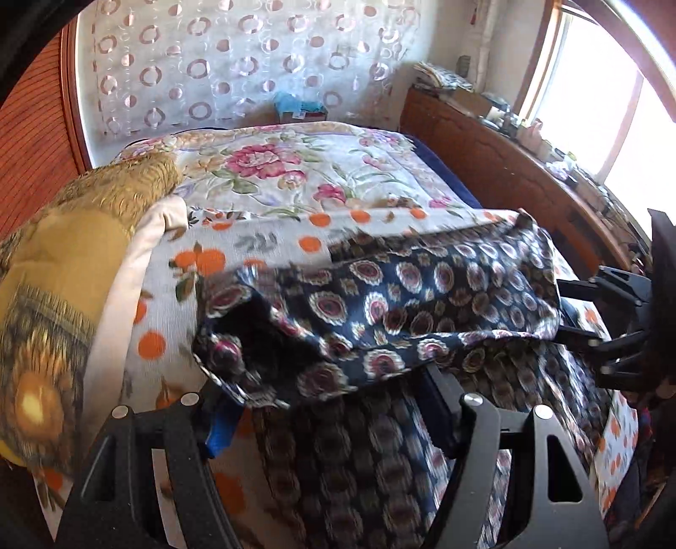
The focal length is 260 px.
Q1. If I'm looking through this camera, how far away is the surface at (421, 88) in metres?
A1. 1.597

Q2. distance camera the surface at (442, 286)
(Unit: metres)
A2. 0.165

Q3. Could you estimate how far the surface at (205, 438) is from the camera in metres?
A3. 0.062

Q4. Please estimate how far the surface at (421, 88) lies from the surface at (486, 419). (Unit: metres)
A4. 2.330

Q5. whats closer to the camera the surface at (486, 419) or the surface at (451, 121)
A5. surface at (486, 419)

